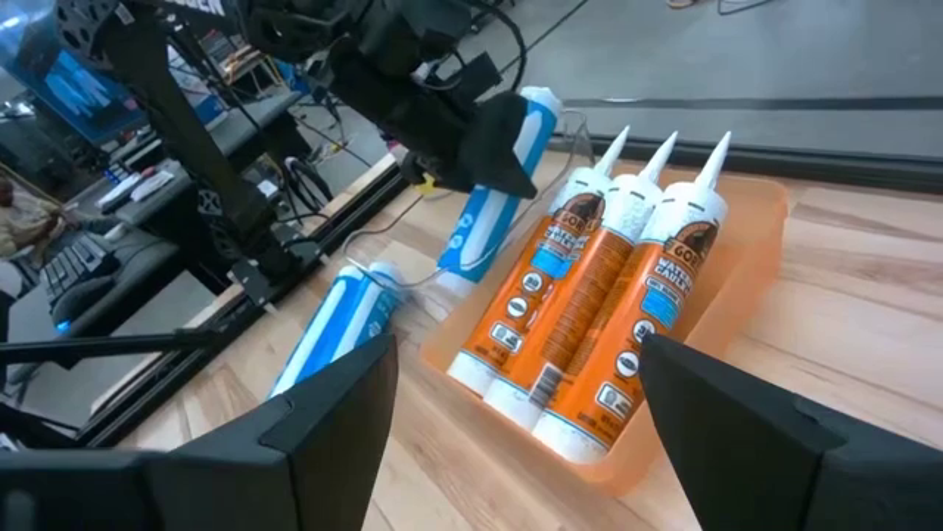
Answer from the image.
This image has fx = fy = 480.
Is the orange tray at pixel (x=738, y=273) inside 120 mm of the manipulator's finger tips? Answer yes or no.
no

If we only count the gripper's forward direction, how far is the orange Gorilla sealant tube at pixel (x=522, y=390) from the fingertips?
Depth-wise, along the approach, the orange Gorilla sealant tube at pixel (x=522, y=390) lies in front of the fingers by 185 mm.

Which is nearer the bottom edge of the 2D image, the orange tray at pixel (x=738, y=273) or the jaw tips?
The jaw tips are closer to the bottom edge than the orange tray at pixel (x=738, y=273).

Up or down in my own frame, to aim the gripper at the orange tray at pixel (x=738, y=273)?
In the gripper's own frame, the vertical direction toward the orange tray at pixel (x=738, y=273) is down.

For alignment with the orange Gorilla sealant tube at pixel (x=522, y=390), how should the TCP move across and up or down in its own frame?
The in-plane displacement from the gripper axis to the orange Gorilla sealant tube at pixel (x=522, y=390) amounts to 25 mm right and 146 mm down.

